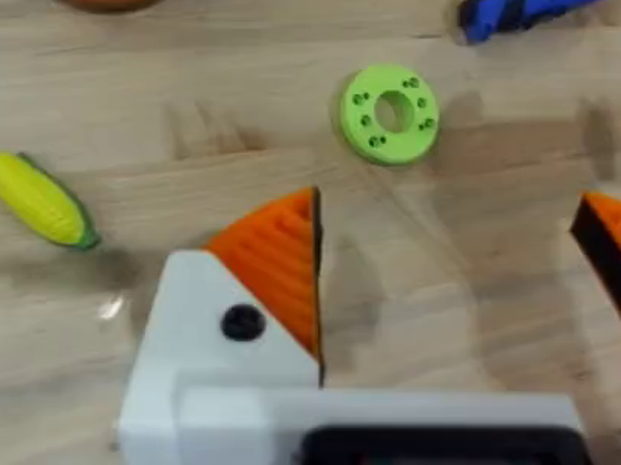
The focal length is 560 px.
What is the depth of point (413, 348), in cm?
47.5
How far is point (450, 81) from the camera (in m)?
0.53
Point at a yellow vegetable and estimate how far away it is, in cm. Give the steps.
Location: (40, 200)
Endpoints: (21, 223), (57, 181)
Span in the image = sqrt((57 - 21)^2 + (223 - 181)^2) = 55 px
Real span ≈ 3.7 cm
Distance = focal length * real span / span in the image = 560 * 3.7 / 55 = 37.7 cm
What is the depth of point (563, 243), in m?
0.54
